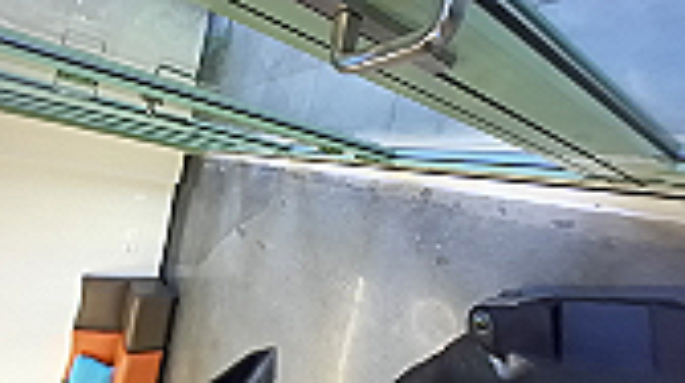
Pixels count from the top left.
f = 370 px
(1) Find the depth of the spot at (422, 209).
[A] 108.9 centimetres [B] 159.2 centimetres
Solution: B
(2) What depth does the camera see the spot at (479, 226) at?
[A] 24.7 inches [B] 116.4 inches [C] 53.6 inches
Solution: C
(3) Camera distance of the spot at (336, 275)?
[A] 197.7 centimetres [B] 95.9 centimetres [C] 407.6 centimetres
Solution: A
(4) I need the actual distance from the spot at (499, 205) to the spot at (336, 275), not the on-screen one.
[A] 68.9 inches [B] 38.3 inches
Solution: B
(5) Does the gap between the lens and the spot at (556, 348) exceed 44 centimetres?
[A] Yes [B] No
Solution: A
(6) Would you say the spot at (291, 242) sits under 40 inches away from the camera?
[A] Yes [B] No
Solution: B
